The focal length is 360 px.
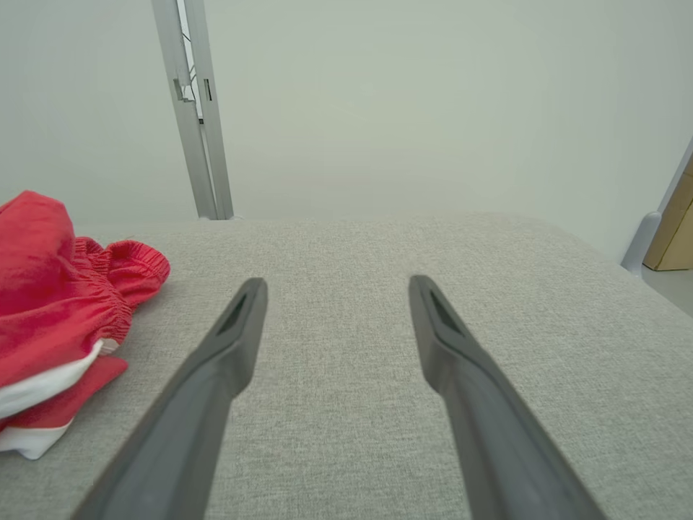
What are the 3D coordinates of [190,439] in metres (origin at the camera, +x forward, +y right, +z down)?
(0.064, -0.028, 0.033)

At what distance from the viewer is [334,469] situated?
18.7 centimetres

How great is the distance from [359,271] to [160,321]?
0.173m

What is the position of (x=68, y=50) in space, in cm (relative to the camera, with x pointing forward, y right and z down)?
(56.0, -47.0, -35.5)

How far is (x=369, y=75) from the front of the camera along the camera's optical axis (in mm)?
635

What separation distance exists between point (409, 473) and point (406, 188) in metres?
0.629

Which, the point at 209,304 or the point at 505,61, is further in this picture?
the point at 505,61

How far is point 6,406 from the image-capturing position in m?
0.157

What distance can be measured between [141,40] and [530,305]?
0.692 metres

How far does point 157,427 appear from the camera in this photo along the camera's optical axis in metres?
0.062

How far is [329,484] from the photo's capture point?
0.593ft

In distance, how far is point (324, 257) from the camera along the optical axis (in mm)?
354

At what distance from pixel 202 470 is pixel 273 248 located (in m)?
0.310

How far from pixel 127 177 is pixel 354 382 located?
67.4 centimetres

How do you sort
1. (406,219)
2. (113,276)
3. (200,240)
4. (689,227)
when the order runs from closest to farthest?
(113,276), (200,240), (406,219), (689,227)

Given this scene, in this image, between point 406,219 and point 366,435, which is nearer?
point 366,435

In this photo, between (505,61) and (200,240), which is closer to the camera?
(200,240)

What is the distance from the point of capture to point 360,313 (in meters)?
0.284

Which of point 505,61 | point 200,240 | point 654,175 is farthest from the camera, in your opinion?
point 654,175

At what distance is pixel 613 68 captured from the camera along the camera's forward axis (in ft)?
2.198

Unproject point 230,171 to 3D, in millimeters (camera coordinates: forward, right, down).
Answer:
(698, -229, -176)

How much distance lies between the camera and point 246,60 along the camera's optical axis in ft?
1.971

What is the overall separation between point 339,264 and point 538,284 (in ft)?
0.597
